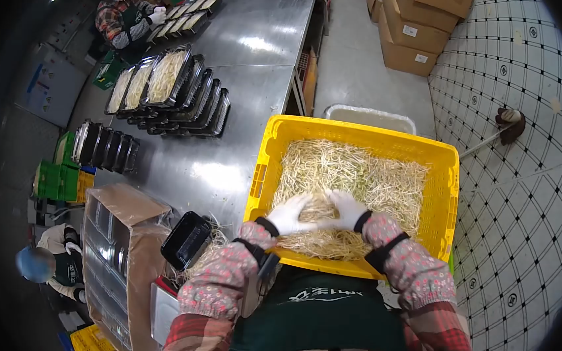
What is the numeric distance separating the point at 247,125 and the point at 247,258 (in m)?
0.444

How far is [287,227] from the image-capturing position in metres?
0.497

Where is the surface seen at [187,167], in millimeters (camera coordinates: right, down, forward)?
(-348, -28, 695)

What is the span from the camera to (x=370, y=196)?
650 millimetres

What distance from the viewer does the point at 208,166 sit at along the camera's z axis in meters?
0.666

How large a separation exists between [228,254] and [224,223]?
247mm

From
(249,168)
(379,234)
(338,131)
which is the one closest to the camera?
(379,234)

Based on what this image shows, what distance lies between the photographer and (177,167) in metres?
0.706

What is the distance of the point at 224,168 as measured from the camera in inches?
25.60

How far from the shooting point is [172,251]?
561mm

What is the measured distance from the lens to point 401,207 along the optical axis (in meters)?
0.605

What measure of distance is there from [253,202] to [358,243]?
32.2cm

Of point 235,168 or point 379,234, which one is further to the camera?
point 235,168

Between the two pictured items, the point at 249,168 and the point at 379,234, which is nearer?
the point at 379,234

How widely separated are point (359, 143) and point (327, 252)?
0.353 metres

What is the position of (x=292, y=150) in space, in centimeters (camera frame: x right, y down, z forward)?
(4.0, -8.5, 69.9)

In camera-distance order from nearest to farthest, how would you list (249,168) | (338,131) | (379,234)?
(379,234)
(338,131)
(249,168)

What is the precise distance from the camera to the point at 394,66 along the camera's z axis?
1.428 m

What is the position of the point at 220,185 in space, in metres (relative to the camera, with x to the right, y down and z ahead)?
(-0.197, 0.034, 0.645)

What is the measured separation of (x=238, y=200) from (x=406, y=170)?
0.586m

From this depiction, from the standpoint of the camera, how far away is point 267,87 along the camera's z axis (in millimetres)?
684

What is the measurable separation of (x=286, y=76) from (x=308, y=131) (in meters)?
0.240

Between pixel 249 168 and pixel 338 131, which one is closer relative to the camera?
pixel 338 131
